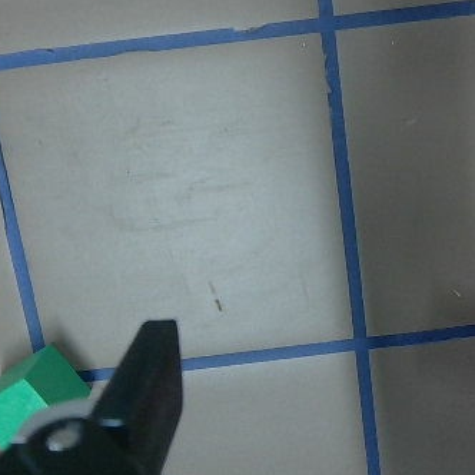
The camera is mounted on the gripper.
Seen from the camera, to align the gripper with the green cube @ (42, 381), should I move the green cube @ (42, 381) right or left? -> right
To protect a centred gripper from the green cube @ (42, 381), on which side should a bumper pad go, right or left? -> left
